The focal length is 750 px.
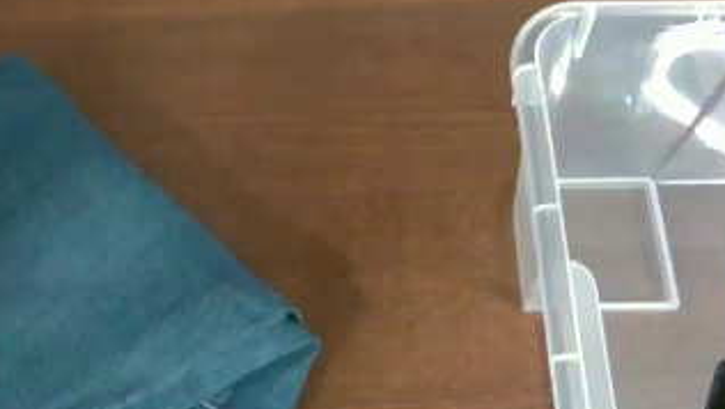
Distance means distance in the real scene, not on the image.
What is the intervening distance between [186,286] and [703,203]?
0.875ft

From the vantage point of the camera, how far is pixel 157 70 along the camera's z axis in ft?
1.468

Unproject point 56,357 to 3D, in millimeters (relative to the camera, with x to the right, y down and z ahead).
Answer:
(-129, 64, 316)

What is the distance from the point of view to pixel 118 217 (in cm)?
35.1

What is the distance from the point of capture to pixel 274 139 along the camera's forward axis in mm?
424

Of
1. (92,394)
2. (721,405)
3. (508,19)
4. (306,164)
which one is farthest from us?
(508,19)

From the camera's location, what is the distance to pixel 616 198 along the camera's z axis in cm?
39.8

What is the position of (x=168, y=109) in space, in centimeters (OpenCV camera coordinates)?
(-11.5, -5.7, 43.5)

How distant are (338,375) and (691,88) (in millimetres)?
209

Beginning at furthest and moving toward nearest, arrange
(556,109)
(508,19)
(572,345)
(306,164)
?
(508,19), (306,164), (556,109), (572,345)

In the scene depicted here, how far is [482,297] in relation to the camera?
0.382 meters

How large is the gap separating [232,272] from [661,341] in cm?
20.8

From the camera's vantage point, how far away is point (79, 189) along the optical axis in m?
0.356

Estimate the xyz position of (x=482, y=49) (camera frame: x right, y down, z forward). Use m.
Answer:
(0.072, -0.093, 0.443)

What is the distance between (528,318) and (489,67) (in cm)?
15.0

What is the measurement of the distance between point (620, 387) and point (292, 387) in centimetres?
15.5

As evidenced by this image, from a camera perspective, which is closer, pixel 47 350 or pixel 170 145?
pixel 47 350

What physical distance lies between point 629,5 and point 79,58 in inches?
12.88

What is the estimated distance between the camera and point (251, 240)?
400 millimetres

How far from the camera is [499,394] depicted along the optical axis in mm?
363

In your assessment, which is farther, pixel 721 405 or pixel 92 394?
pixel 92 394

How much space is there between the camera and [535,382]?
1.195 feet
